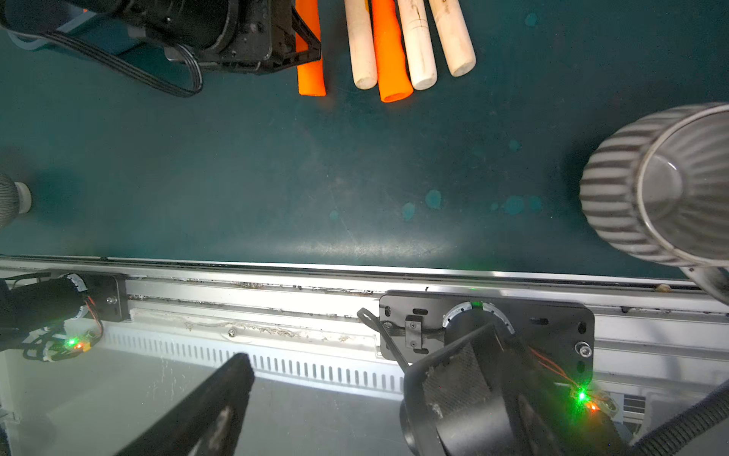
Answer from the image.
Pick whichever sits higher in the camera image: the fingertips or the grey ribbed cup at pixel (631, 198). the grey ribbed cup at pixel (631, 198)
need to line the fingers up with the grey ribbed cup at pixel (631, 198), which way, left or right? right
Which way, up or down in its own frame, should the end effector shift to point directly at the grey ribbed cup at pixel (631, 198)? up
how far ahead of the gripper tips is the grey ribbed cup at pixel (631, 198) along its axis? about 96 mm
